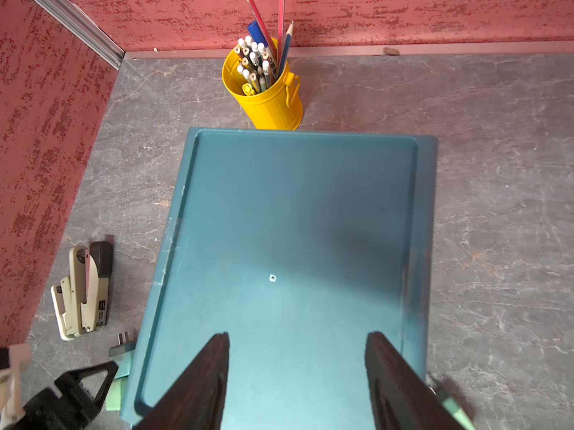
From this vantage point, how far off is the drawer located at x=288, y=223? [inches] 6.4 inches
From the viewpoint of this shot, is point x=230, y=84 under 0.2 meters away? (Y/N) N
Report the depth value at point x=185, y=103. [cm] 50.5 centimeters
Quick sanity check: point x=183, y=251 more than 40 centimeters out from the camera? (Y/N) N
